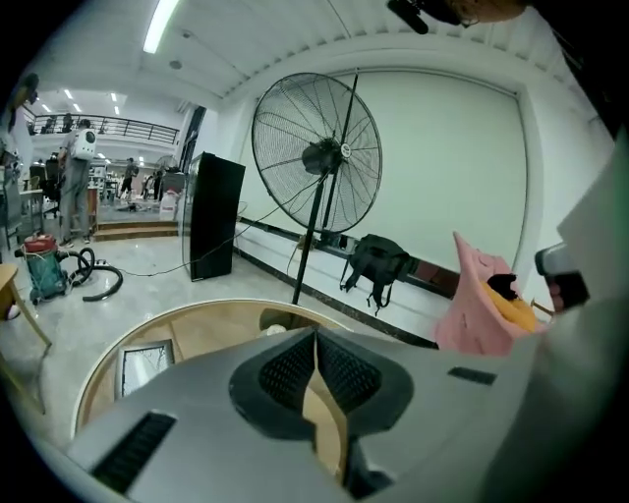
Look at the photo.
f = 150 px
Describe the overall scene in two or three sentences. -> A wide-angle view from above a gripper shows a round wooden table in a bright indoor space with white walls. Beyond it are a large standing fan, a tall black cabinet, a dark backpack by the wall and a pink object on the right. On the left, a vacuum cleaner with a black hose sits on the floor, and people are visible in a busy area farther back.
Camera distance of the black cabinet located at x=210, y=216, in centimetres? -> 108.5
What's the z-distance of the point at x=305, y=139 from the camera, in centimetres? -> 57.4
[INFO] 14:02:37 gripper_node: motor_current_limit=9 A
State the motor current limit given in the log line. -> 9 A
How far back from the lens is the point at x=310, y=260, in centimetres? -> 139.4
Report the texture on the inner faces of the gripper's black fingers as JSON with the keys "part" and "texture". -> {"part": "gripper fingers", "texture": "small raised bumps in a grid-like pattern"}
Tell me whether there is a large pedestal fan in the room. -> Yes, there is.
